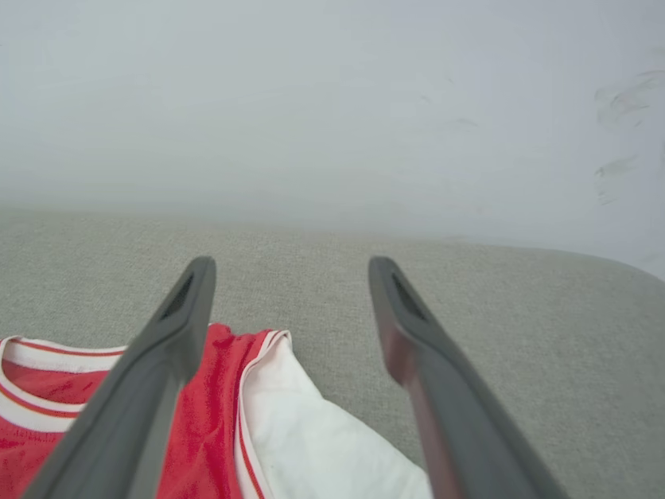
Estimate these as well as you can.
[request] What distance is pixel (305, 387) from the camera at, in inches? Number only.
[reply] 9.1
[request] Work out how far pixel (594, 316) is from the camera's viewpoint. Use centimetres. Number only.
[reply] 34.4
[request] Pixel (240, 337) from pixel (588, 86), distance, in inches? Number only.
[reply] 19.5
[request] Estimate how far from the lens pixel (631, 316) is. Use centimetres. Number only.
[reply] 35.2
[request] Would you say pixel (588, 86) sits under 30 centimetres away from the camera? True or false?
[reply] False.
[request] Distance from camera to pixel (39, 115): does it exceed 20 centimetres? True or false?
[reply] True.
